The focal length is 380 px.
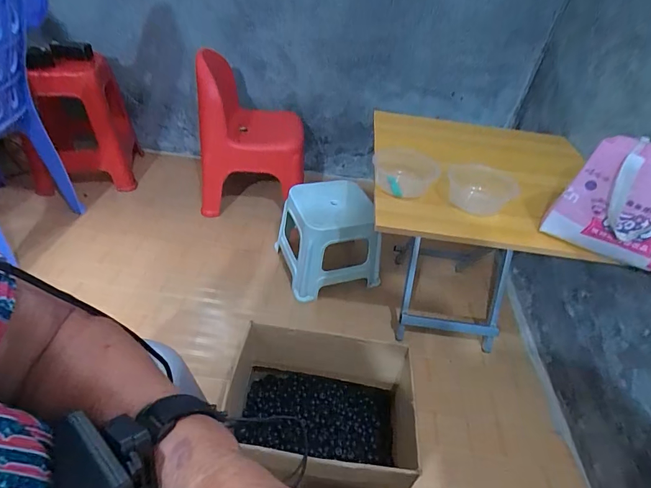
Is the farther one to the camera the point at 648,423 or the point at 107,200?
the point at 107,200

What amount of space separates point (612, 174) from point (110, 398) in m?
0.785

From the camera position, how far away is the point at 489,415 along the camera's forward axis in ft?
3.350

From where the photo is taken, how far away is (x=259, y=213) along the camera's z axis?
1.515 m

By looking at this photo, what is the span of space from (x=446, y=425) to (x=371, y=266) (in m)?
0.497

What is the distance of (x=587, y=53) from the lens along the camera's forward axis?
119.6 cm

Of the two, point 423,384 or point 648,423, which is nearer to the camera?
point 648,423

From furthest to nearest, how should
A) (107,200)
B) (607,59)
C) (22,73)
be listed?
(107,200) > (607,59) > (22,73)

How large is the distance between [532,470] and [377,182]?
79.6cm

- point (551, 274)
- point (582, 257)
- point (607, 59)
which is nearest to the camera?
point (582, 257)

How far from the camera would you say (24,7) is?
85.2 cm

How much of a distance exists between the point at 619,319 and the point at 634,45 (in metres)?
0.719

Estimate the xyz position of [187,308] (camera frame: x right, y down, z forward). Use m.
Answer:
(-0.422, 0.197, 1.152)

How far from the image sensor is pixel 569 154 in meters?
1.093

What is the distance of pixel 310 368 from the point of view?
87.0 cm

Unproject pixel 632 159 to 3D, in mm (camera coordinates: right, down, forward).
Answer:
(490, -135, 601)

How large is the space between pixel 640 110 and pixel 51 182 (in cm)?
180.4

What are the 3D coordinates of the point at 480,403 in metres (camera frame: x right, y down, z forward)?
(0.429, 0.443, 1.040)

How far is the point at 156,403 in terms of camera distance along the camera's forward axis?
0.243 meters

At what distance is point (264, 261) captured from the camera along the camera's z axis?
1.351 metres

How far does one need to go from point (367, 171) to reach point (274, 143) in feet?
1.989

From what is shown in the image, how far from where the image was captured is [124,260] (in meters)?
1.326

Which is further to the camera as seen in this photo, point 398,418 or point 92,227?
point 92,227
